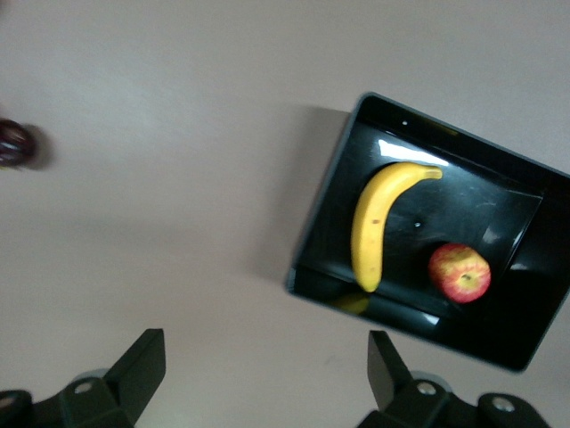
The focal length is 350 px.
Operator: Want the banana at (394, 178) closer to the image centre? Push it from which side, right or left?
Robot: right
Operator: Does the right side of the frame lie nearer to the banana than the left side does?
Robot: yes
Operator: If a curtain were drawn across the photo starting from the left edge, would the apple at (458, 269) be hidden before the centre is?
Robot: no
